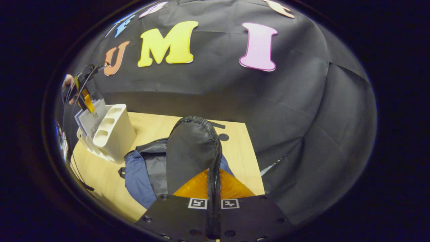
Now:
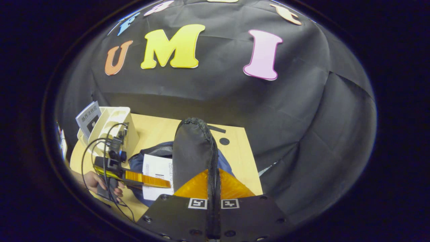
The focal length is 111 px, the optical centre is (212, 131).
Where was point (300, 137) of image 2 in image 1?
[304, 133]
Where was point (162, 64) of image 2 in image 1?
[158, 61]
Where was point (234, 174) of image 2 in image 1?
[233, 173]
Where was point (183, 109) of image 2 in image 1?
[181, 105]
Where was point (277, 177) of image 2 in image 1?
[282, 175]
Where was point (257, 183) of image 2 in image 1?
[259, 182]
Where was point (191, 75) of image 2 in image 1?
[187, 70]
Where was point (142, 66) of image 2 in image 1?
[139, 65]
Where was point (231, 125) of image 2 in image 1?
[231, 121]
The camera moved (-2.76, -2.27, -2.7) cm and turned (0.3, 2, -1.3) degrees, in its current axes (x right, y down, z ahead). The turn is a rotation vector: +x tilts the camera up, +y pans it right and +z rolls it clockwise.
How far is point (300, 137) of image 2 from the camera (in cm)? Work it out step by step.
Same point in image 1: (304, 133)
Lens distortion: too large to triangulate
Estimated depth ~ 59.9 cm
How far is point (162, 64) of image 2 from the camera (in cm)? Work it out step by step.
Same point in image 1: (158, 61)
Lens distortion: too large to triangulate
Estimated depth ~ 44.6 cm
